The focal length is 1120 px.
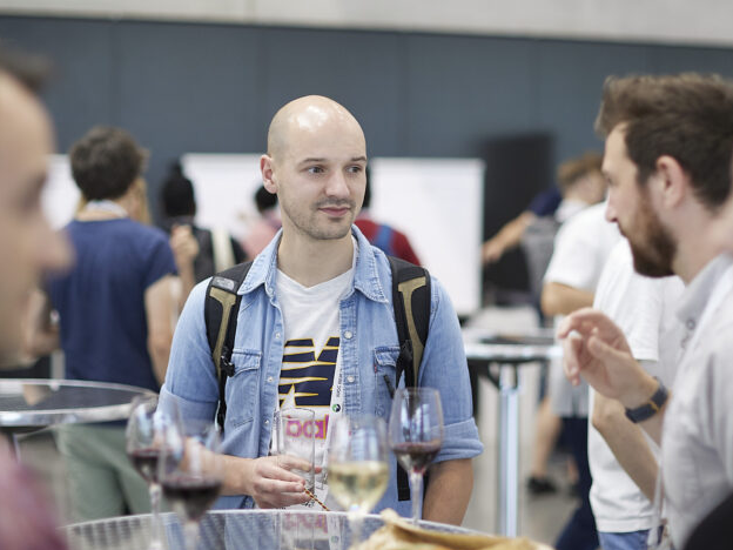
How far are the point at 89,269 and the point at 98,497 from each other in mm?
847

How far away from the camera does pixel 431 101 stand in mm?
9751

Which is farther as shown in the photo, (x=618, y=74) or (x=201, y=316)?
(x=618, y=74)

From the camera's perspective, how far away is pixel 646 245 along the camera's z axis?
224 cm

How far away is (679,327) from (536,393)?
619 centimetres

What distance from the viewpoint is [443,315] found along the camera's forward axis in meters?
2.53

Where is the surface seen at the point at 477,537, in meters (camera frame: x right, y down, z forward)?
(0.17, 0.40, 1.69)

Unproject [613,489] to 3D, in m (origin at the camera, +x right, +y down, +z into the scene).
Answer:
(0.69, 0.60, 3.11)

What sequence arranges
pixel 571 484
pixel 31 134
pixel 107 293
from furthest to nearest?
1. pixel 571 484
2. pixel 107 293
3. pixel 31 134

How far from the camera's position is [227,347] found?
2.44 meters

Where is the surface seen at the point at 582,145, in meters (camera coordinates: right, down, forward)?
(1.96, -1.18, 10.11)

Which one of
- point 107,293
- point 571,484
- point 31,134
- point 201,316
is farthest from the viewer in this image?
point 571,484

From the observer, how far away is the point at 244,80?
9307mm

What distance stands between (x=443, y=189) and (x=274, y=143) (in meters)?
7.05

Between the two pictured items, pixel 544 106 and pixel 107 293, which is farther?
pixel 544 106

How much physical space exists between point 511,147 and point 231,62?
2.60 metres

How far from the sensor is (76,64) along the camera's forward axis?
906 centimetres

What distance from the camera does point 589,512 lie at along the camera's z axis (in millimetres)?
4124

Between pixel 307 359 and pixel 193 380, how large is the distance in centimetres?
27

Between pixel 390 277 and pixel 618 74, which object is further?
pixel 618 74

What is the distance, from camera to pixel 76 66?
9.06 meters

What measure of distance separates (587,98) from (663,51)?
862 millimetres

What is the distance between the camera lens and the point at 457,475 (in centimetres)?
246
